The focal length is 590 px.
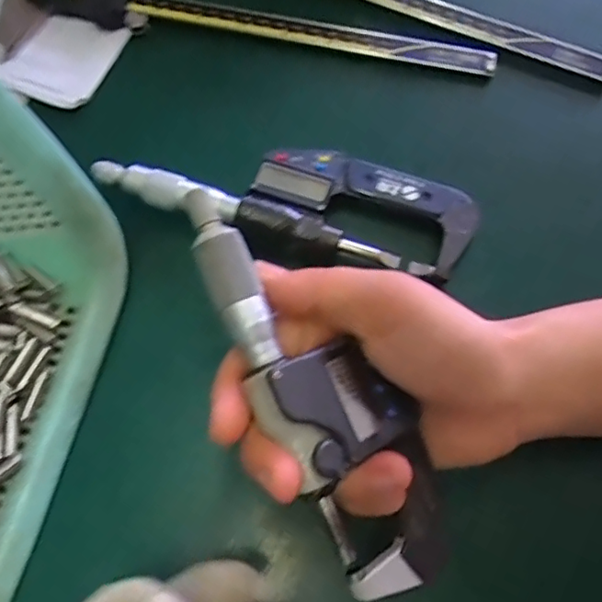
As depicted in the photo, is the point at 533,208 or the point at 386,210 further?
the point at 533,208

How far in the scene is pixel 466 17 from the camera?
1.087 feet

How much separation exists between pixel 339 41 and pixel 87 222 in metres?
0.18

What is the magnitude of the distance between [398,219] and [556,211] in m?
0.19

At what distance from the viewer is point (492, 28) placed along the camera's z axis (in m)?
0.33

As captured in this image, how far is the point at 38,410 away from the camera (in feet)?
0.83

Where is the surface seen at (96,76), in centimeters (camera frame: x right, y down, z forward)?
(-11.2, -12.3, 32.1)

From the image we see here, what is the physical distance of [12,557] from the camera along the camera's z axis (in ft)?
0.77

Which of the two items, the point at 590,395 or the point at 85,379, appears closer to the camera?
the point at 590,395

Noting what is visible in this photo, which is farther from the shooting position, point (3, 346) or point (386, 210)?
point (386, 210)

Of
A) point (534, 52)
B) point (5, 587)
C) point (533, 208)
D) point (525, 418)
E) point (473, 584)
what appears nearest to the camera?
point (525, 418)

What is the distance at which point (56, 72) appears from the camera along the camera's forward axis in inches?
12.71

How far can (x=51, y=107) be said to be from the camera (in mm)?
316

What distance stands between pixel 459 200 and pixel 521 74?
98 millimetres

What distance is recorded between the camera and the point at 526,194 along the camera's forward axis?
418 millimetres

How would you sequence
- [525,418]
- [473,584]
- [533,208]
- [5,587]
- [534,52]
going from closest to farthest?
[525,418], [5,587], [473,584], [534,52], [533,208]

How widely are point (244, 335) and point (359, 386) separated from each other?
0.05 m

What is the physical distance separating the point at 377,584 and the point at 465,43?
0.928ft

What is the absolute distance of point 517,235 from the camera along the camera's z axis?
1.513 ft

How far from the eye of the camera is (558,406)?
0.701 ft

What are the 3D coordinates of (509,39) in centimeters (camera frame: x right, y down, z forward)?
(11.7, -14.7, 33.0)

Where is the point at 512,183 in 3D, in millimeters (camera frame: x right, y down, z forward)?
(148, -83, 412)

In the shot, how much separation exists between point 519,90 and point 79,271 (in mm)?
259
